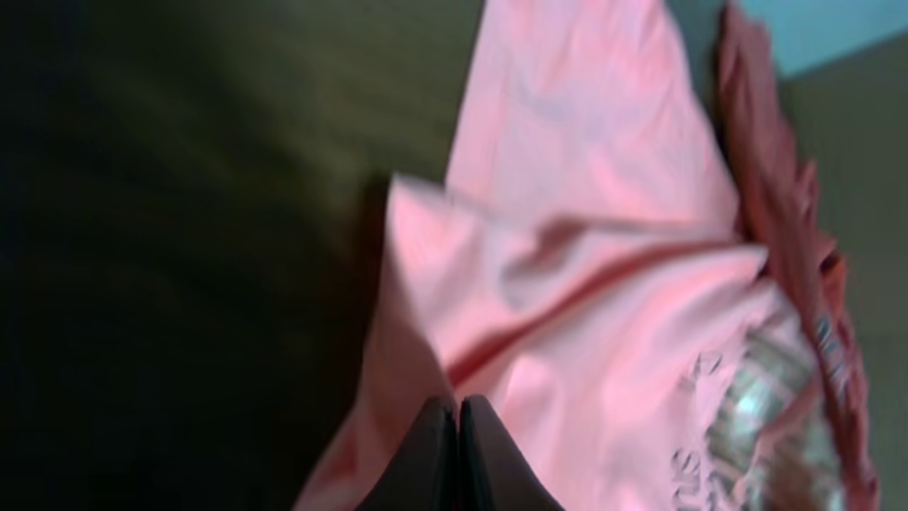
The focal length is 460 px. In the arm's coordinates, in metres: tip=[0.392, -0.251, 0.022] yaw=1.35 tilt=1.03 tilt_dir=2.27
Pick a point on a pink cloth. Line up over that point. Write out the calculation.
Pink cloth: pixel (776, 182)
Where the gripper would land: (386, 415)
Error right in the image ~ 0.366 m
Error up in the image ~ 0.176 m
Image right, in the arm's axes = (cos(yaw), sin(yaw)) = (cos(1.35), sin(1.35)) = (0.219, 0.976)
Image up, in the arm's axes = (-sin(yaw), cos(yaw)) = (-0.976, 0.219)
Move = error right * image right + error up * image up = 0.366 * (0.219, 0.976) + 0.176 * (-0.976, 0.219) = (-0.092, 0.396) m
Target = tip + move = (0.392, -0.251) + (-0.092, 0.396) = (0.300, 0.145) m
Length of the move = sqrt((-0.092)**2 + 0.396**2) = 0.407 m
Lined up before the move (within 0.02 m)? 0.407 >= 0.02, so no
